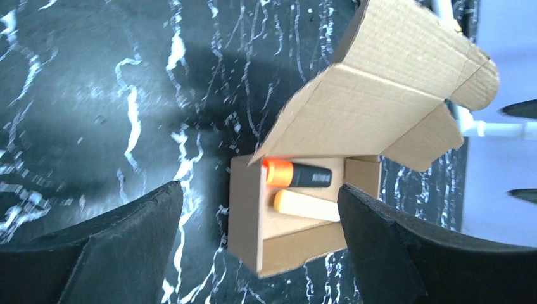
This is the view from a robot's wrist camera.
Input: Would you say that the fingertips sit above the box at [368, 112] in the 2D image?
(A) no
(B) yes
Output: (A) no
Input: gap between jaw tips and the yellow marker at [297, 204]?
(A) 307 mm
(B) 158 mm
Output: (B) 158 mm
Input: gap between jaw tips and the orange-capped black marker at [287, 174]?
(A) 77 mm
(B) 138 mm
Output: (B) 138 mm
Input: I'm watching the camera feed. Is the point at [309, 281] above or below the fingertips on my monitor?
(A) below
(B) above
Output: (A) below
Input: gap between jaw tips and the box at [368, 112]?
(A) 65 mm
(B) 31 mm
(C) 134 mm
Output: (C) 134 mm
